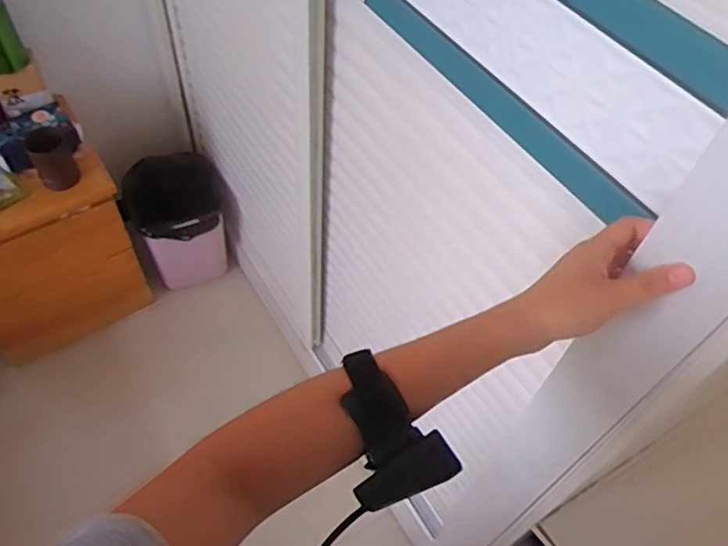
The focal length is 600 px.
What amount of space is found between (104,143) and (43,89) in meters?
0.225

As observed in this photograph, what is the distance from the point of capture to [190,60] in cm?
142.9

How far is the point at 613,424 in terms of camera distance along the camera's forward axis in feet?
1.769

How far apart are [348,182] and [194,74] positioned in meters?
0.636

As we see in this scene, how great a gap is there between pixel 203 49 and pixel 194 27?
0.207 ft

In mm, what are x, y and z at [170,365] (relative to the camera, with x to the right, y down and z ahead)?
(-558, 268, 1709)

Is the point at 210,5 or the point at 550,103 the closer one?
the point at 550,103

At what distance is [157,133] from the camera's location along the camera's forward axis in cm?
161.9

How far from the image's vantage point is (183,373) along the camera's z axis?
1.724 metres

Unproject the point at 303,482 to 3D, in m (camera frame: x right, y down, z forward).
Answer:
(-0.039, 0.136, 0.390)

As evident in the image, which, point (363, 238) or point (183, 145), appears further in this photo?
point (183, 145)

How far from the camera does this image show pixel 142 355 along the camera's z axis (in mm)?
1686

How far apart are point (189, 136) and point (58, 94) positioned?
367mm

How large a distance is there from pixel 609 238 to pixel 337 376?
21.4cm

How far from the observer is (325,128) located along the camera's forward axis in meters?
0.967

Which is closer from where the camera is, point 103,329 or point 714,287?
point 714,287

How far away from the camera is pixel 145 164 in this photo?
5.174ft

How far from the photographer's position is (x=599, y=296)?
1.334 feet

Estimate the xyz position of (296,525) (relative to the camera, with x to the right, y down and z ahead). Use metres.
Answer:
(-0.156, 0.576, 1.370)

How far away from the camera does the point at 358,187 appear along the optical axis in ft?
3.592

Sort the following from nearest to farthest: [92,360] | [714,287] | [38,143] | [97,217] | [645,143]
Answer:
[714,287], [645,143], [38,143], [97,217], [92,360]

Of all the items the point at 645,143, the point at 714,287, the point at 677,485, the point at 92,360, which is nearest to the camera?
the point at 714,287

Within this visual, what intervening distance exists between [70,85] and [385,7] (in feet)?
3.277
